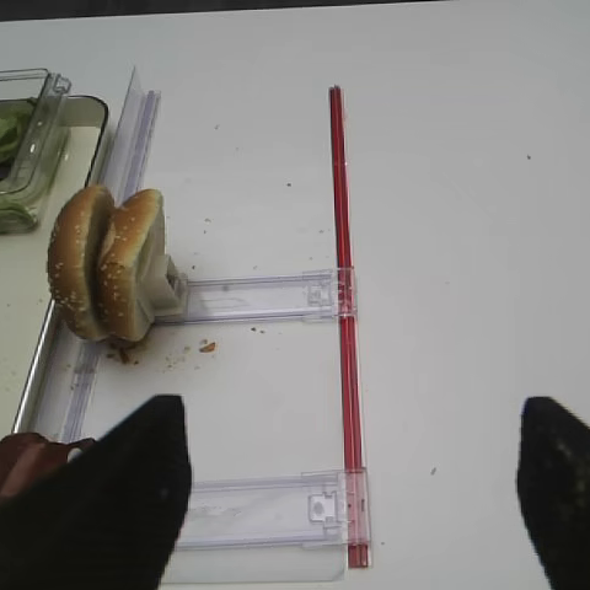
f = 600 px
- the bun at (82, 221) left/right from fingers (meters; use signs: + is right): -0.14
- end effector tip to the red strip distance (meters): 0.24
